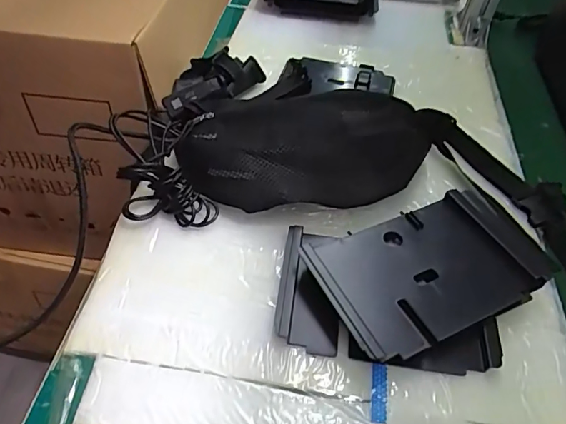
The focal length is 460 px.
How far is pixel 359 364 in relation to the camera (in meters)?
0.38

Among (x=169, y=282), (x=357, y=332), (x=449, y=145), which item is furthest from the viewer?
(x=449, y=145)

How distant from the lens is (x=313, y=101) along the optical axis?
0.47 metres

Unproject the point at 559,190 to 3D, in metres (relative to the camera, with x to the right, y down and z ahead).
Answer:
(0.314, -0.024, 0.527)

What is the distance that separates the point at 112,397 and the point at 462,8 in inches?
31.69

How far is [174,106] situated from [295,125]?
173 mm

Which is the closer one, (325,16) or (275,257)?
(275,257)

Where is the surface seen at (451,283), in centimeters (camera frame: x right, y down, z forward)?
(14.9, 6.3, 41.0)

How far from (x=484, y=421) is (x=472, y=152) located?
30.2 cm

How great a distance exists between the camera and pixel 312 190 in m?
0.47

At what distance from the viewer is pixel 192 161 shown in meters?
0.51

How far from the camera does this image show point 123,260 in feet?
1.44

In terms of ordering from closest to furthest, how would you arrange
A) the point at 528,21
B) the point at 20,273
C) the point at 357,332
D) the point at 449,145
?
the point at 357,332 → the point at 449,145 → the point at 528,21 → the point at 20,273

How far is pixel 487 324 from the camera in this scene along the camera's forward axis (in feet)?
1.31

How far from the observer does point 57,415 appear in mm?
354

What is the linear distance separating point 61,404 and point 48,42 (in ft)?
1.19

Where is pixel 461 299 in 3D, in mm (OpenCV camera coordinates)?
(153, 75, 397)

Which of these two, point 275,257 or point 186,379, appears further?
point 275,257

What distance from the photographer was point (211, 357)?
1.240 ft

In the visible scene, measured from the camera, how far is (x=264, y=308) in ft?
1.35

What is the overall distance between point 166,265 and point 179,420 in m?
0.14

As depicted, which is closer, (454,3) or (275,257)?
(275,257)
